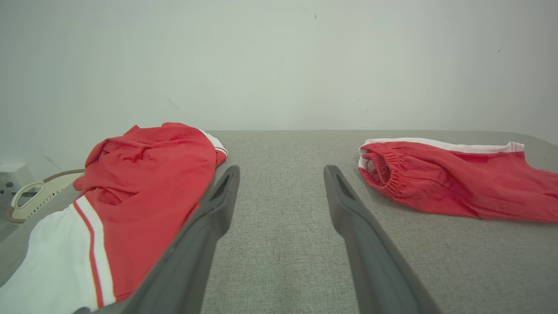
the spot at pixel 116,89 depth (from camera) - 22 inches
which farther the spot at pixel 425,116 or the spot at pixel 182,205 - the spot at pixel 425,116
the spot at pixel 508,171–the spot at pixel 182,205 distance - 16 inches
